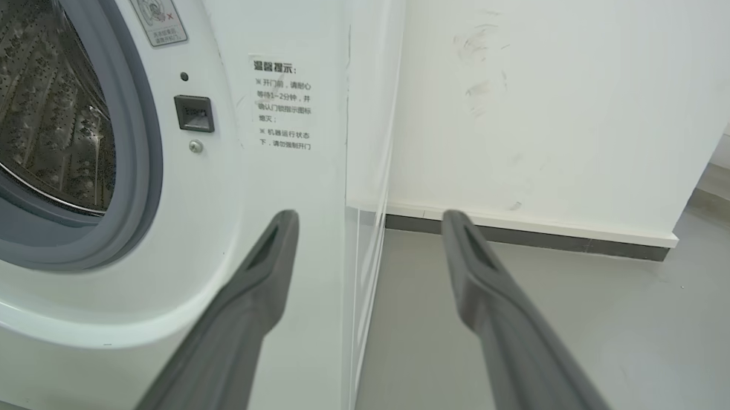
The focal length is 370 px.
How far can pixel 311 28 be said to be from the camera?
0.571 feet

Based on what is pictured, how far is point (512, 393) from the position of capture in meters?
0.066

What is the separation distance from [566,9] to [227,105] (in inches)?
27.69

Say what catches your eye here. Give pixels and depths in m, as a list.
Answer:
- white wall (561, 85): 0.729 m
- washing machine (204, 233): 0.280 m
- steel drum (18, 85): 0.536 m

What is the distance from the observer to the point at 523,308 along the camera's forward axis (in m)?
0.077

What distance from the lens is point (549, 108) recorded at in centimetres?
75.2

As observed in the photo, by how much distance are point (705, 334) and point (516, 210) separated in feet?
1.434

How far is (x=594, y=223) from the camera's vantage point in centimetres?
85.9

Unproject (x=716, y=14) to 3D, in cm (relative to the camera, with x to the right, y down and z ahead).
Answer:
(63.3, -34.4, 62.4)

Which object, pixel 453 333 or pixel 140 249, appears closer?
pixel 140 249

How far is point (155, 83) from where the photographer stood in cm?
22.2

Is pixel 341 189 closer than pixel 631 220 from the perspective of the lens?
Yes

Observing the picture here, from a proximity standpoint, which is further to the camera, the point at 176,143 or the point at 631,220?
the point at 631,220

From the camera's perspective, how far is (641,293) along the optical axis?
797mm

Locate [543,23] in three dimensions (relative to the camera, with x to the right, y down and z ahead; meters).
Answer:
(0.337, -0.343, 0.681)

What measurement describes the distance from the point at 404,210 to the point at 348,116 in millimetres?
736

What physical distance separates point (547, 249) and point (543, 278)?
0.119m

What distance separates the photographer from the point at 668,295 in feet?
2.602
